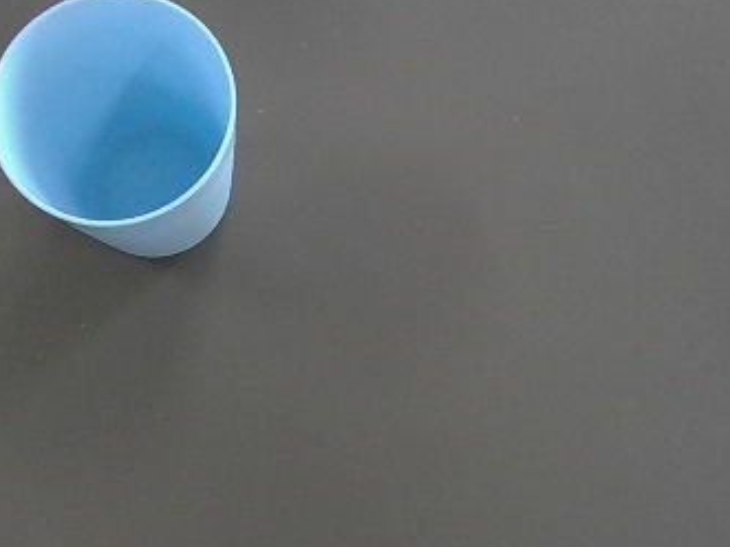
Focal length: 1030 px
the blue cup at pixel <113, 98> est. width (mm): 78
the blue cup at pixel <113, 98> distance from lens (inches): 15
